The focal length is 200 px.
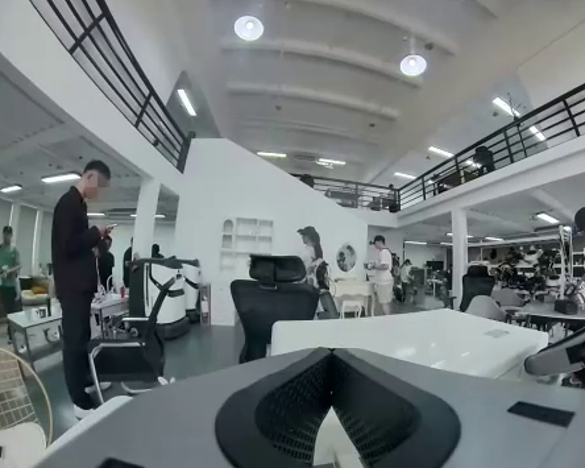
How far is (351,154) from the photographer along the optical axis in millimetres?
7931

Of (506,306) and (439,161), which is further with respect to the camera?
(439,161)

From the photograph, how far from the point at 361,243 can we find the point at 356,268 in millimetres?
586

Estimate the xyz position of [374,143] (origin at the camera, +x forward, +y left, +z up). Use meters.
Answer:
(6.980, -3.086, 3.624)

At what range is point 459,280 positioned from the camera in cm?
308.3

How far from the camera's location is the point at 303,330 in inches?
12.59

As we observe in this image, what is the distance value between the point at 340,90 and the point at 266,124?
2.817m

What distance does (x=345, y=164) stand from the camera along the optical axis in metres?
8.810

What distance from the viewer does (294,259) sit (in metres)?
1.117

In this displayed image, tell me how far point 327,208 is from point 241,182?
186.3cm

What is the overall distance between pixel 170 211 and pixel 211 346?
4537 mm

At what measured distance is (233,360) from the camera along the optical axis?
214.3 centimetres

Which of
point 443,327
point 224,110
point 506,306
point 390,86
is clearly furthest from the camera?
point 224,110

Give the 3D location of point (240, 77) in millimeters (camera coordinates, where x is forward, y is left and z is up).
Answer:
(4924, 1617, 4420)

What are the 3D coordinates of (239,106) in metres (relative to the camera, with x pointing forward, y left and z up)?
(5.937, 1.829, 4.112)

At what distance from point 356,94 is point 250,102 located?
3238mm

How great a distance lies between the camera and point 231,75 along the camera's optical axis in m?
4.863

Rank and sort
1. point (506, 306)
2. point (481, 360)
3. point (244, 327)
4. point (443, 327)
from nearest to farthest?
point (481, 360) < point (443, 327) < point (244, 327) < point (506, 306)

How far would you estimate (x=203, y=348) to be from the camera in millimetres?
2363

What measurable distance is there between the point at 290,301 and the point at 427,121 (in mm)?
6252

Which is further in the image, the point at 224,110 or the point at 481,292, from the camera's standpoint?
the point at 224,110

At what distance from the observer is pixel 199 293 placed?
3397mm

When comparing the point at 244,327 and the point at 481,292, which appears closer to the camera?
the point at 244,327
